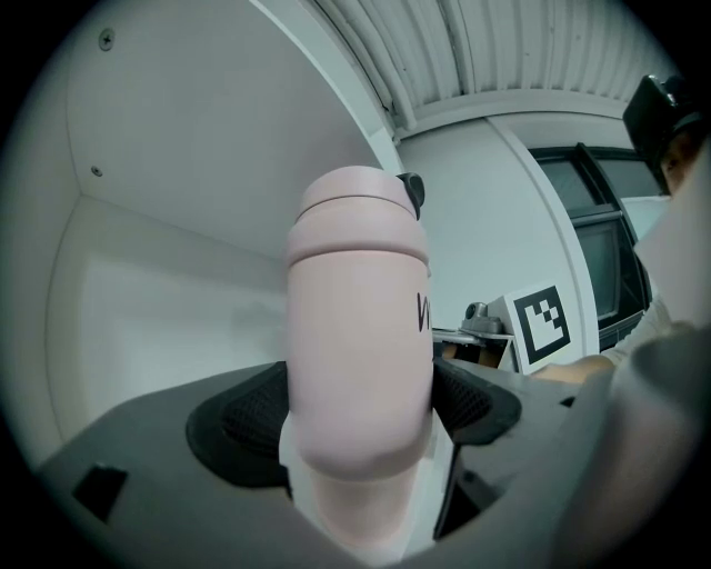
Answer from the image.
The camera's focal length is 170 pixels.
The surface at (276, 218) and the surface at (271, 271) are 12.5 centimetres apart.
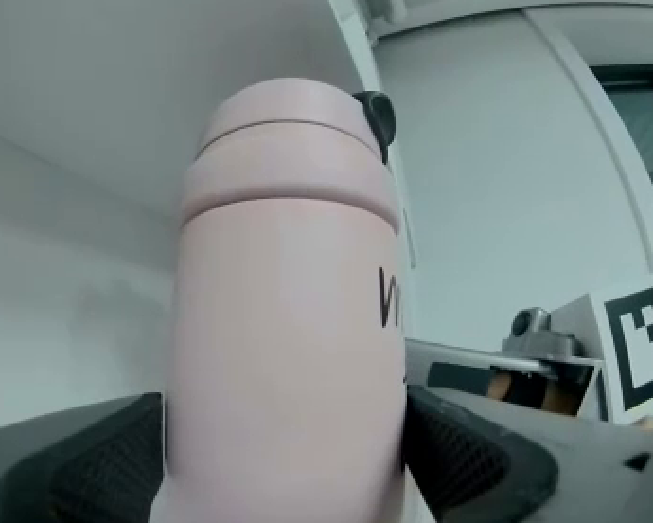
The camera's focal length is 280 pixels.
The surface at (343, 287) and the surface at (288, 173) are 3.0 centimetres apart.
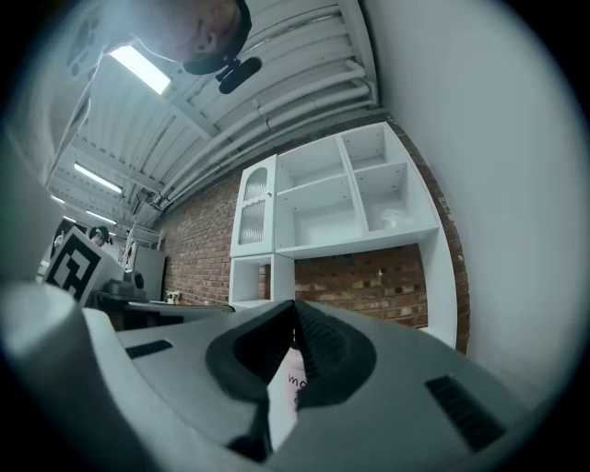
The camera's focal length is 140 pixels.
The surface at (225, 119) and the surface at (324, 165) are 144.3 centimetres apart.
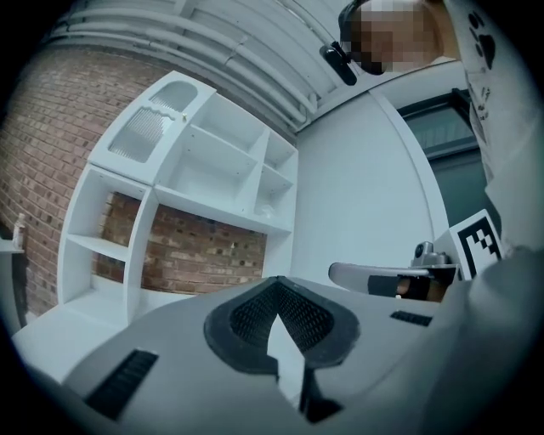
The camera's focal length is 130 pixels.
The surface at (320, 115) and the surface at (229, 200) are 151.2 centimetres apart.
